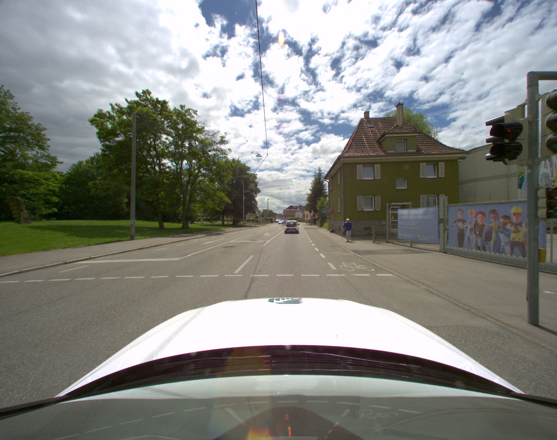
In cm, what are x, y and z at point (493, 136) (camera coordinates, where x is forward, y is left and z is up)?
(315, -320, 123)

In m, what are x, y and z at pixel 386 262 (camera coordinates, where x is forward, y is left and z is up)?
(7.31, -3.67, -1.50)

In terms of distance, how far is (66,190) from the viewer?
38.8 m

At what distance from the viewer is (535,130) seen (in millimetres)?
2924

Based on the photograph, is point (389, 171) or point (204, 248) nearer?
point (204, 248)

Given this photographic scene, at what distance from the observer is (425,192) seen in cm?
1811

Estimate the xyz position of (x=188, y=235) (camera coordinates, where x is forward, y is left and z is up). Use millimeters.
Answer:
(22728, 10272, -1752)

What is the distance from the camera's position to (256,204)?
2022 inches

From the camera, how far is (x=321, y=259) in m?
8.02

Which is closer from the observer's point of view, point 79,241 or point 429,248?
point 429,248

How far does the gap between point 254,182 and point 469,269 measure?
50.6 meters

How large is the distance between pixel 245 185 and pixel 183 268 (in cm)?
4374

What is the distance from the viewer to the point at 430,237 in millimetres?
9672

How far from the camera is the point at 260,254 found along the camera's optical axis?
9.20 m

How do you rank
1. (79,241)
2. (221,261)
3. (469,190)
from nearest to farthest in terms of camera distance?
1. (221,261)
2. (79,241)
3. (469,190)

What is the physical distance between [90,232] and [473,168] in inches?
1744

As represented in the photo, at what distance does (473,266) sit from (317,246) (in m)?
6.90

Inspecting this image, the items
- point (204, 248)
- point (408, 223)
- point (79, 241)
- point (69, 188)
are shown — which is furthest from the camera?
point (69, 188)

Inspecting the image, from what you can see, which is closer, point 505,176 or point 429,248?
point 429,248

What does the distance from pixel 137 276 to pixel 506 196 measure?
118ft

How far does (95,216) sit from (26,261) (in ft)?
143

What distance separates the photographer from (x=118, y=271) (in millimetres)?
6616

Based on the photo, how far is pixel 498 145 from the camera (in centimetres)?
298
